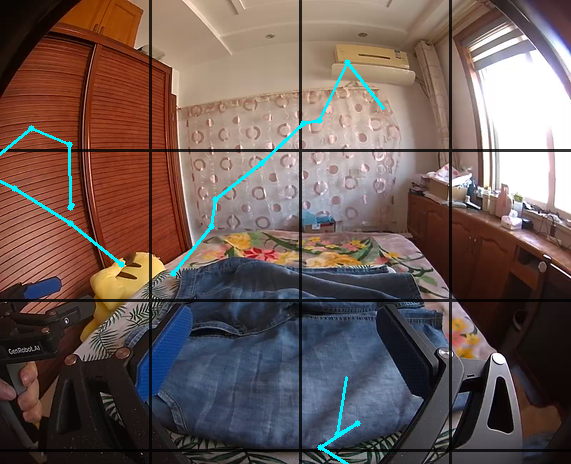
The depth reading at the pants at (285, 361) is 7.8 inches.
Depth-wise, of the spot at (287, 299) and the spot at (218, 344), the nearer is the spot at (218, 344).
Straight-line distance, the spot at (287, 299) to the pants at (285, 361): 3.7 inches.
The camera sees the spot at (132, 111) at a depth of 33.6 inches.
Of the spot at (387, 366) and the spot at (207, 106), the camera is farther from the spot at (207, 106).
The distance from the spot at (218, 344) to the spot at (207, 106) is 96.9 inches.
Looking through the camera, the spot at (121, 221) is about 35.4 inches away.
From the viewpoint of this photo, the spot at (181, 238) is 57.5 inches away.
